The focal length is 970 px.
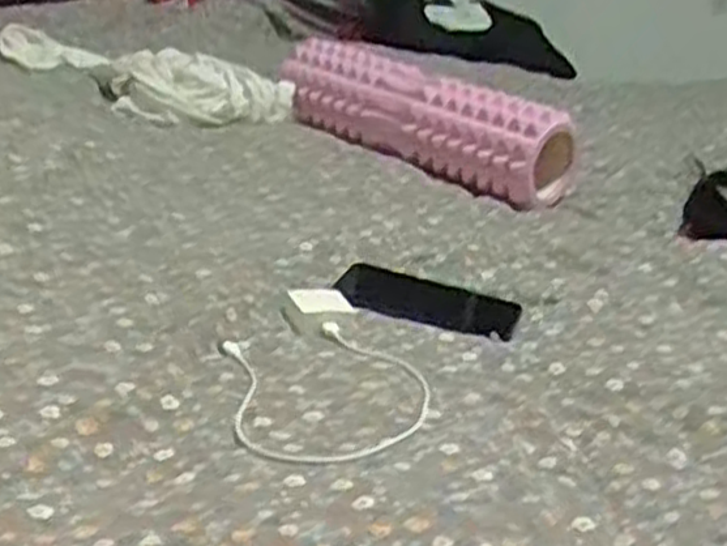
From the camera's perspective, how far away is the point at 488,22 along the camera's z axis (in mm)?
2353

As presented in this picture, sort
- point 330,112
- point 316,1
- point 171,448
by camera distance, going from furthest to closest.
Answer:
point 316,1
point 330,112
point 171,448

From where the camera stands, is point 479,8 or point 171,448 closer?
point 171,448

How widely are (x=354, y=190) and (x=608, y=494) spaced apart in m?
0.597

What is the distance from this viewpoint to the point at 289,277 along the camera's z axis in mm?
907

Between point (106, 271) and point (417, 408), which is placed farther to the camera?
point (106, 271)

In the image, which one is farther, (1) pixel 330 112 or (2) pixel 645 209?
(1) pixel 330 112

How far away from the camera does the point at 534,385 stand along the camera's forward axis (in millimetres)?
752

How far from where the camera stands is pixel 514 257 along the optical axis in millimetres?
985

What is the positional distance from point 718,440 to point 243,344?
1.203 feet

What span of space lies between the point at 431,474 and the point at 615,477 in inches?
5.48

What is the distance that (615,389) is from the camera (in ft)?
2.442

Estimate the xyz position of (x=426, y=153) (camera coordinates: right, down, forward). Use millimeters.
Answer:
(81, -155, 1259)

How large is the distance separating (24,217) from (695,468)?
629 mm

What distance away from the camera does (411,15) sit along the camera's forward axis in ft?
8.010

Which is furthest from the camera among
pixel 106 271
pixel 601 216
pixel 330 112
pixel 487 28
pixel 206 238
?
pixel 487 28

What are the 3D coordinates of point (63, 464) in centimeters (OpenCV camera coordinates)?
(-18.5, 11.8, 60.7)

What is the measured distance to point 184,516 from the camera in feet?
1.786

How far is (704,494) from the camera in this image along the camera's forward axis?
638 mm

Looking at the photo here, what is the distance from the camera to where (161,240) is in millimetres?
950

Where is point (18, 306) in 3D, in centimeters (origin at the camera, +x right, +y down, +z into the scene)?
(-28.1, 2.7, 80.5)

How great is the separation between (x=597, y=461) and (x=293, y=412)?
21.2cm

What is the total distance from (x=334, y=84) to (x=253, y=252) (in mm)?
493
